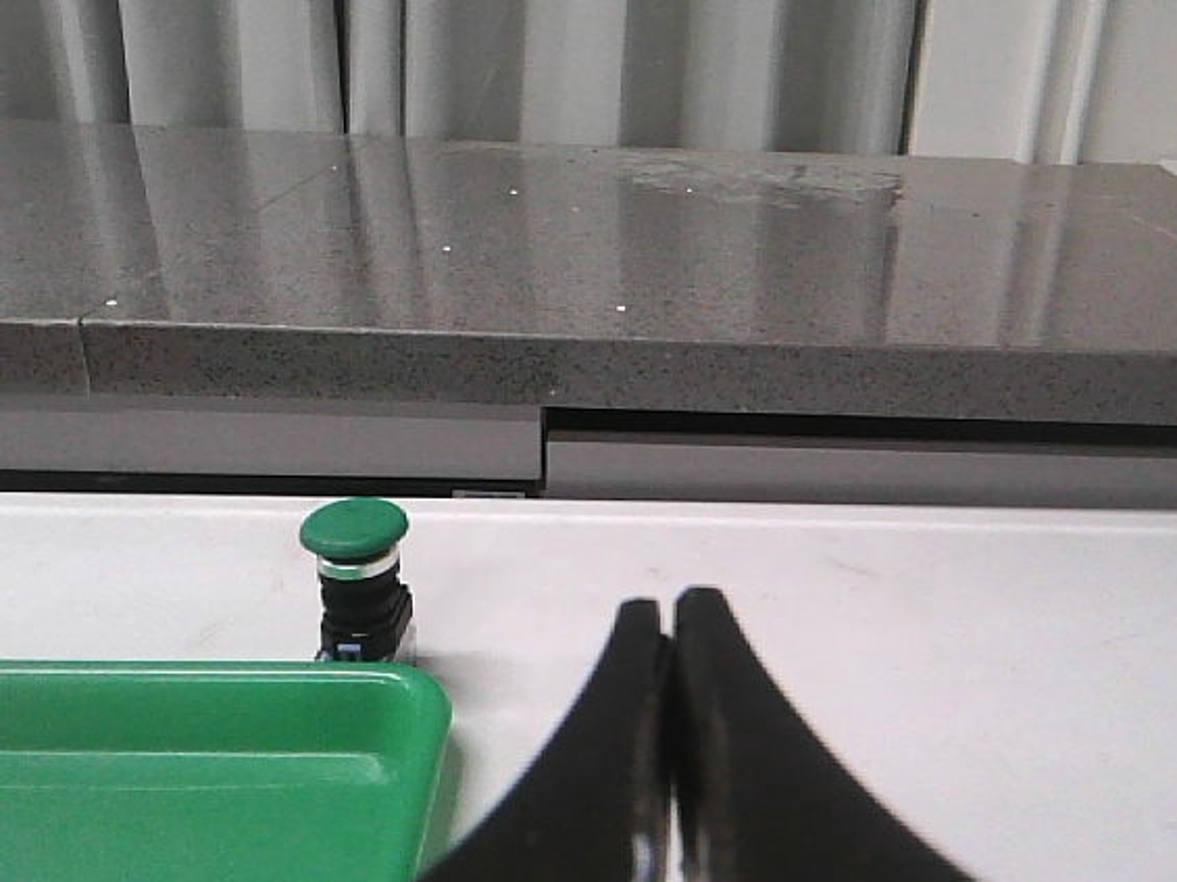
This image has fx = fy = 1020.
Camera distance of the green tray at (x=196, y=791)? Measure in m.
Somewhere near 0.365 m.
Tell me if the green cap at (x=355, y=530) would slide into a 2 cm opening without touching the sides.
Nope
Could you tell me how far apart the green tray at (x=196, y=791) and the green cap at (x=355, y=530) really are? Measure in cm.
Around 10.3 cm.
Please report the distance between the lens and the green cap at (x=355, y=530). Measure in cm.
It's 38.6 cm away.
